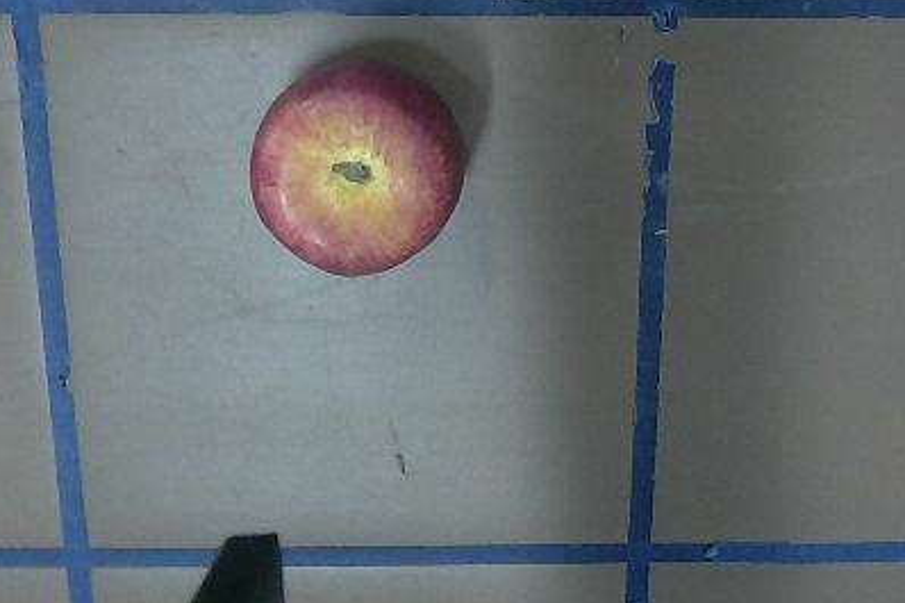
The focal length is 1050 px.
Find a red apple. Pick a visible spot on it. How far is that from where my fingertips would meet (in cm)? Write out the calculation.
Where the fingertips would meet: at (597, 553), depth: about 16.0 cm
Red apple: at (360, 146), depth: about 35.1 cm
Forward = object depth - fingertip depth = 35.1 - 16.0 = 19.1 cm
Right of the fingertips: about -6.4 cm
Down from the fingertips: about -6.7 cm
Distance = sqrt(forward^2 + right^2 + down^2) = sqrt(19.1^2 + (-6.4)^2 + (-6.7)^2) = 21.2 cm
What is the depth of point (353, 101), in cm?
35.2
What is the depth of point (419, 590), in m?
0.463
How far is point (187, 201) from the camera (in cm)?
41.3
